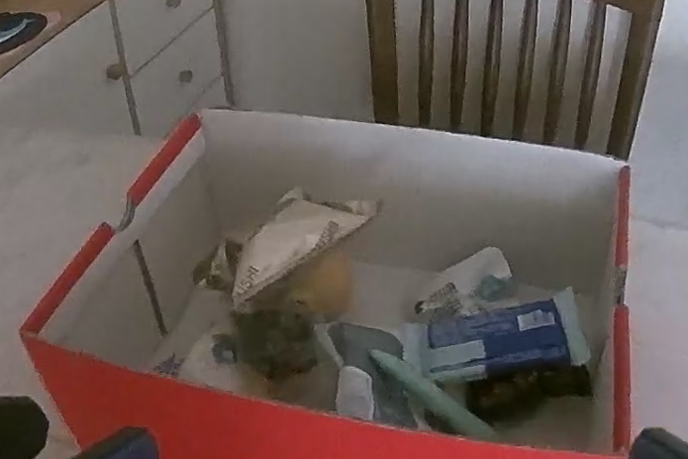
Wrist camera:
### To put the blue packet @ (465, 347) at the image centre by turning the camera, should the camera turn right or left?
Right.

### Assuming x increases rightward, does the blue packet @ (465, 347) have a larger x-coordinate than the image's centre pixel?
Yes.

